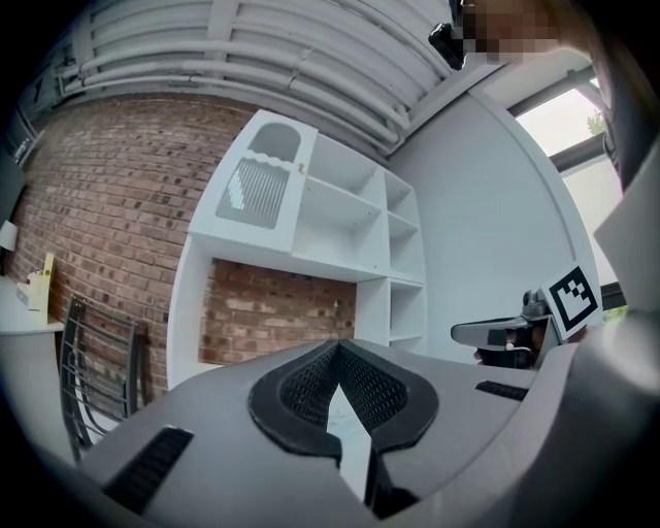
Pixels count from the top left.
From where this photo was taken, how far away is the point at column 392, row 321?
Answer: It's roughly 88.0 cm from the lens.
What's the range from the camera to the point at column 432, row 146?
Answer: 100.2 cm.
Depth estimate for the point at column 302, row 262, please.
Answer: The point at column 302, row 262 sits about 52.2 cm away.
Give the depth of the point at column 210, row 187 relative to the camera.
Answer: Its depth is about 36.6 cm.
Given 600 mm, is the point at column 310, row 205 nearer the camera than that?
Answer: No.
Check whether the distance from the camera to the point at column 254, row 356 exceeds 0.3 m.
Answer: Yes.
